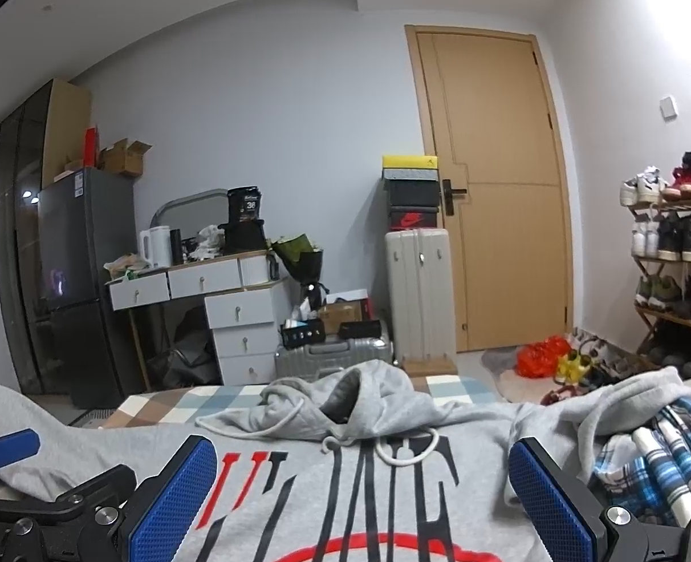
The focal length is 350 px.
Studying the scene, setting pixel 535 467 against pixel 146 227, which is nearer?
pixel 535 467

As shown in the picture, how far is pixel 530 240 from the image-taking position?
1870 mm

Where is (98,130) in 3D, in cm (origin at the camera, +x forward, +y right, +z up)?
(183.7, -170.7, 112.3)

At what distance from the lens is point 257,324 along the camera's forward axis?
1528mm

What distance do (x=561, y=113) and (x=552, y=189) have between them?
0.533m

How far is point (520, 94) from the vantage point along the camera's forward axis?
1.748m

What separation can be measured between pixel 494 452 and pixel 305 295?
1.404 meters

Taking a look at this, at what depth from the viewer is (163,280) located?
1.487 m

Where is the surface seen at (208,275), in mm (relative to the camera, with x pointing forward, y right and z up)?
(1504, -613, 40)

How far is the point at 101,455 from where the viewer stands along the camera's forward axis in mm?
368

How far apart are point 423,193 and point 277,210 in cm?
81.0

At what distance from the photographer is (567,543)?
0.178 feet

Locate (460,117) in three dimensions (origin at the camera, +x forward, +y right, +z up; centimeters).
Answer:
(180.0, 63.5, 96.2)

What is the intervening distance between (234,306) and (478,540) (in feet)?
4.719

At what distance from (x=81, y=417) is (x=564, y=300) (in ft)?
9.748

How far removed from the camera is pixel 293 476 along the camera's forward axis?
1.077ft

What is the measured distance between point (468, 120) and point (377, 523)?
80.26 inches

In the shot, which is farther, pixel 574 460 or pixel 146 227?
pixel 146 227

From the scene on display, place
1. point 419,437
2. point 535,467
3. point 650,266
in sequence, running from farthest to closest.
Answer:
point 650,266 → point 419,437 → point 535,467

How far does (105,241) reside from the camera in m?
1.582

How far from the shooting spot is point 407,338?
1483mm

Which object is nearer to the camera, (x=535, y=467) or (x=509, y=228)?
(x=535, y=467)

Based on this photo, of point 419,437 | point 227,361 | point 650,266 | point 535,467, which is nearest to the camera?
point 535,467
